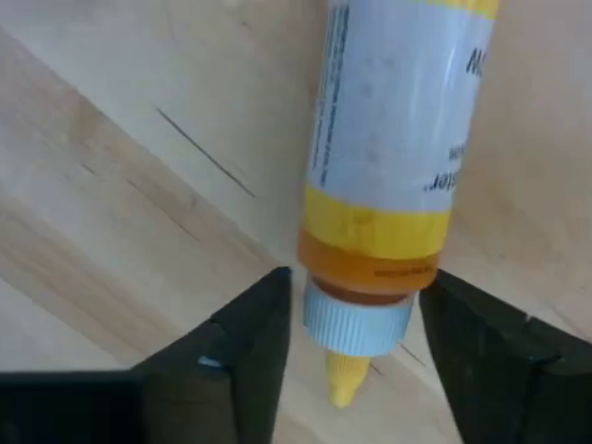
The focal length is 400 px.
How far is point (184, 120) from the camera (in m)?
0.11
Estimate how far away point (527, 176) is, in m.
0.10
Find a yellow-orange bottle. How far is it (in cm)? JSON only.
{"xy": [406, 45], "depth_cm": 6.8}
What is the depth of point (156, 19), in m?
0.10
